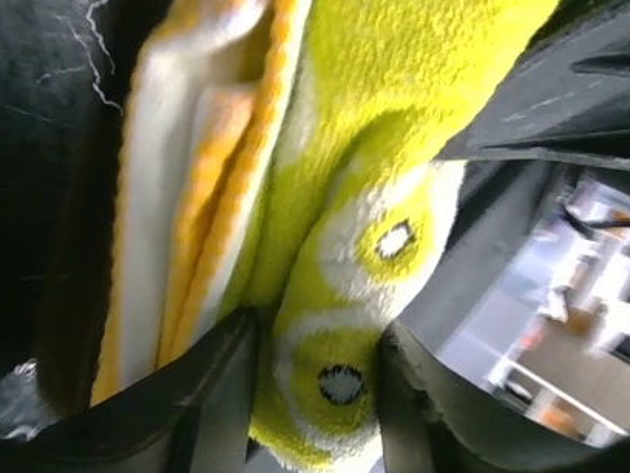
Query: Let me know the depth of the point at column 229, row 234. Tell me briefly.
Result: About 10.7 centimetres.
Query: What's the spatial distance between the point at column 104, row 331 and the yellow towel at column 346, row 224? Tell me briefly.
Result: About 5.5 centimetres.
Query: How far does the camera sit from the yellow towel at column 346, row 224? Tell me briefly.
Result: Close to 11.2 centimetres.
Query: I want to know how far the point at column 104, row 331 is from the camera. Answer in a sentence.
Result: It's 12.4 centimetres away.
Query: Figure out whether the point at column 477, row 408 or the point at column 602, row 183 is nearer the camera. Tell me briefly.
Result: The point at column 477, row 408, I think.
